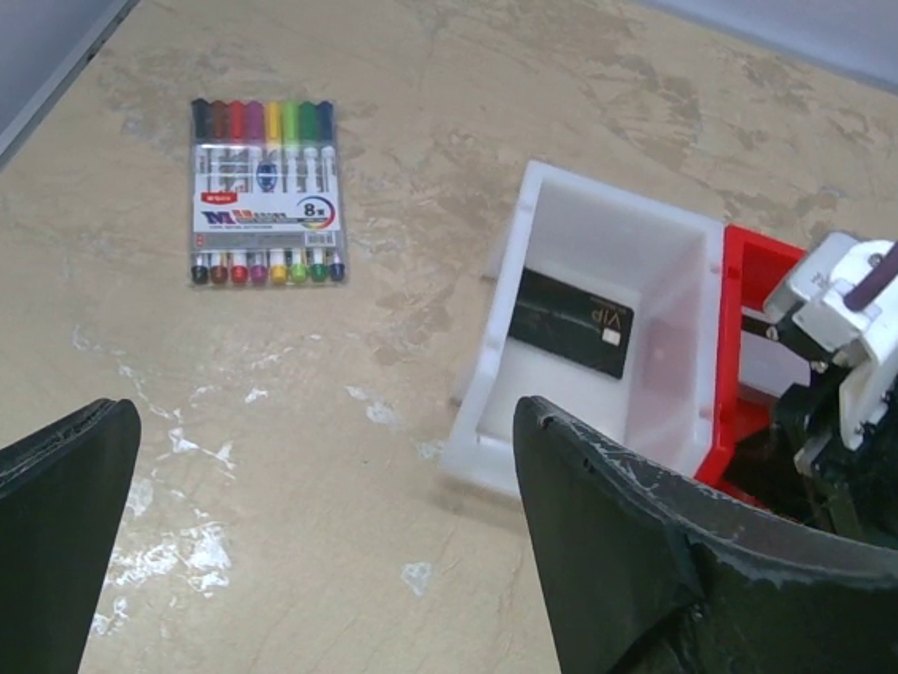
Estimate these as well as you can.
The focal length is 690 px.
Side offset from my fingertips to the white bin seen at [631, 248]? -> 17.6cm right, roughly.
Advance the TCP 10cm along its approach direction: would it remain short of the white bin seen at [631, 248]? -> yes
